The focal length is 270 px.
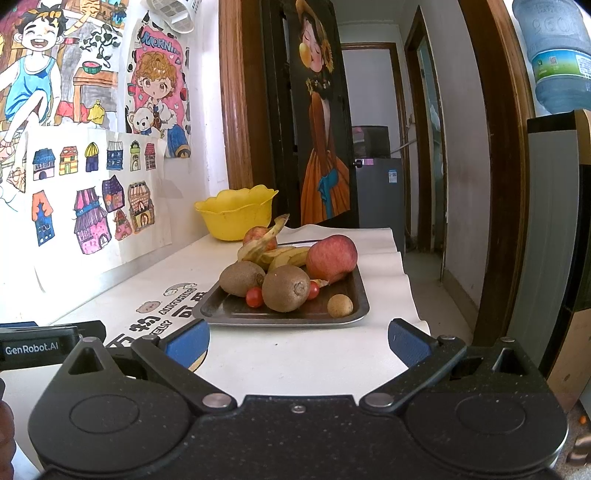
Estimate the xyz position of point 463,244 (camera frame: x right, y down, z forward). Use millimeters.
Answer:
(912, -63, 1342)

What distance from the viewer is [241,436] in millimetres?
44

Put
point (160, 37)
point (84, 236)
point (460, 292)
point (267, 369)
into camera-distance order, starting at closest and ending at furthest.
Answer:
point (267, 369)
point (84, 236)
point (160, 37)
point (460, 292)

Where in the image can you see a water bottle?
(554,55)

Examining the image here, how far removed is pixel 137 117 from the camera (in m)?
0.469

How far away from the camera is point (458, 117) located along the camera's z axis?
116.5 cm

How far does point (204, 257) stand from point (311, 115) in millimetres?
885

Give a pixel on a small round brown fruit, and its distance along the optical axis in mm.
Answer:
(340, 305), 287 mm

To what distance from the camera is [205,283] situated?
0.429 m

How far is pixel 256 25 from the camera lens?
2.412 feet

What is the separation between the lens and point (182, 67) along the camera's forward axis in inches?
23.00

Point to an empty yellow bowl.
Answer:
(236, 214)

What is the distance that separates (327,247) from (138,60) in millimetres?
585

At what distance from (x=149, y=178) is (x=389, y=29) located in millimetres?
2727

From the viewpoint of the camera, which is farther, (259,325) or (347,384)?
(259,325)

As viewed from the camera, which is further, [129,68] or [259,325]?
[129,68]

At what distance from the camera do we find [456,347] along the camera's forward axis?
7.6 cm

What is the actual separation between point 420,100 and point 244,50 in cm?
199.9

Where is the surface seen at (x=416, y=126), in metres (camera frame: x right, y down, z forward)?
(1.063, -1.164, 2.139)

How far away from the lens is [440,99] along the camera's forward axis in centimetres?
137.2
